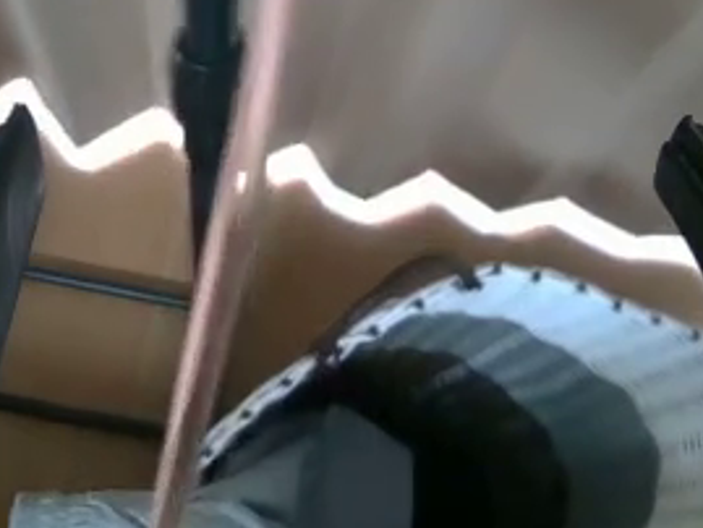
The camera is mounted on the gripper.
The z-distance from the camera to the spot at pixel <155, 322> is 40.6 inches.
The straight-line distance between the spot at pixel <479, 362> and the spot at pixel <615, 215> is 13.4 inches.
Looking through the camera, the spot at pixel <615, 215> is about 45.4 inches away.
The spot at pixel <479, 362> lies at roughly 37.4 inches from the camera.
Measured point to point, the spot at pixel <121, 254> and the spot at pixel <437, 414> are 17.0 inches apart.
